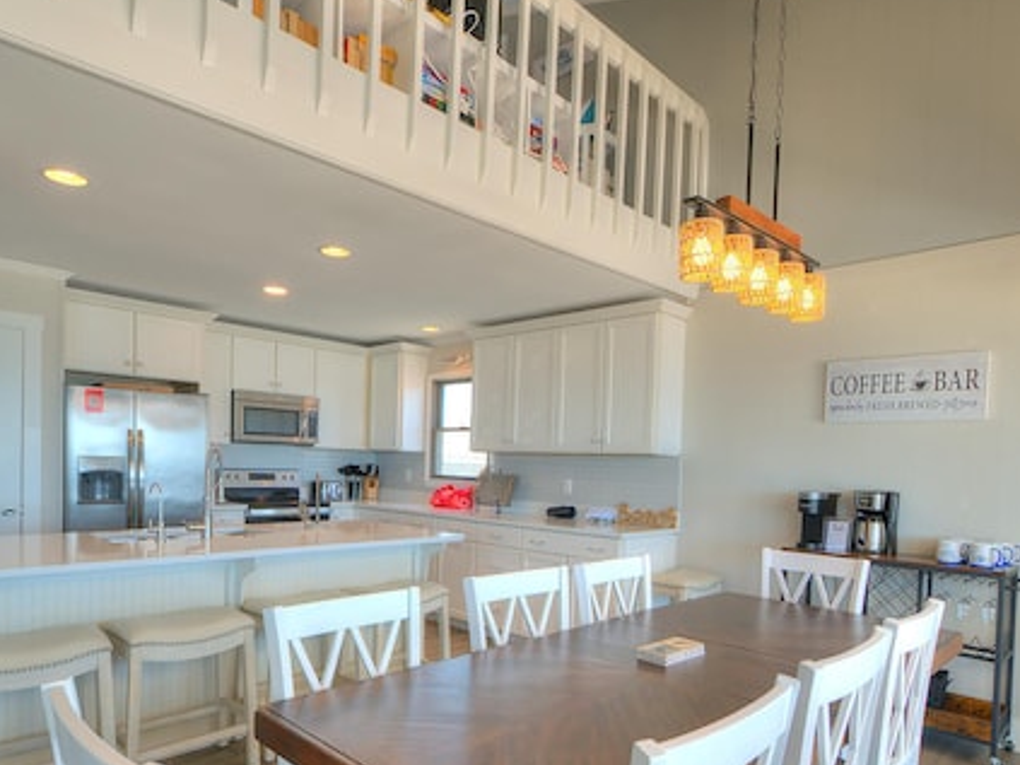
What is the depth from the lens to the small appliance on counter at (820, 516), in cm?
365.0
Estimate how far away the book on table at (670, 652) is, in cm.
193.1
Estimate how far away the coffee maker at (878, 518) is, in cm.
344.3
